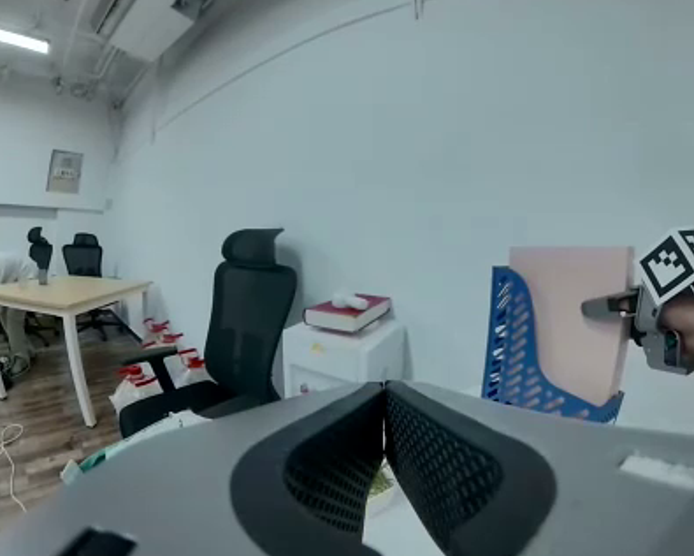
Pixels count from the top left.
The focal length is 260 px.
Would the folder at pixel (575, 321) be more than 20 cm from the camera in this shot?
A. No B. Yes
B
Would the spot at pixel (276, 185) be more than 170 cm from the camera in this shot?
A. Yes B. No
B
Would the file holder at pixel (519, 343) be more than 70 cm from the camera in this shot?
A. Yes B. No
B
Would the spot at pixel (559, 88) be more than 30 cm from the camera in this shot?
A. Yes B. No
A
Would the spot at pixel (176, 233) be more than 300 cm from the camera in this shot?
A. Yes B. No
B
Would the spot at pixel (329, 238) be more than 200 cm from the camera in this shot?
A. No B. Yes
A
